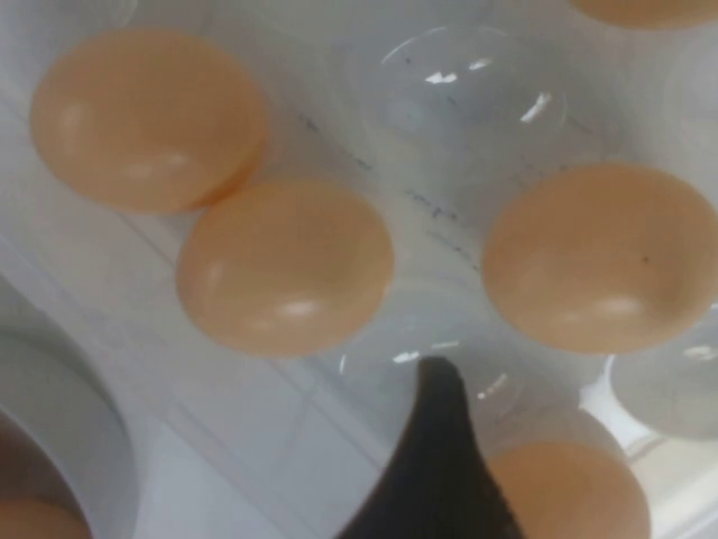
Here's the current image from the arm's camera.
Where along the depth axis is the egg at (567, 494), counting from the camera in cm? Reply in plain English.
The camera's distance to the egg at (567, 494) comes out to 16.9 centimetres.
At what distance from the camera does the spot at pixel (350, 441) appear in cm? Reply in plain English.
The spot at pixel (350, 441) appears at a camera distance of 21.1 centimetres.
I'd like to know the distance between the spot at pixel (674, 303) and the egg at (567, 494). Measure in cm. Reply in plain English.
The spot at pixel (674, 303) and the egg at (567, 494) are 5.6 centimetres apart.
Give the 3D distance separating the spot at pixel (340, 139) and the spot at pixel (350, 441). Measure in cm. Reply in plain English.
A straight line from the spot at pixel (340, 139) to the spot at pixel (350, 441) would be 9.2 centimetres long.
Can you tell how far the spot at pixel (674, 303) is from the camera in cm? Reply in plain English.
The camera sees the spot at pixel (674, 303) at a depth of 14.5 centimetres.
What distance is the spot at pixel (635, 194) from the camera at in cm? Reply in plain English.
The spot at pixel (635, 194) appears at a camera distance of 14.6 centimetres.
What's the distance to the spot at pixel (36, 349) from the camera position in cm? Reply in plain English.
The spot at pixel (36, 349) has a depth from the camera of 21.4 centimetres.
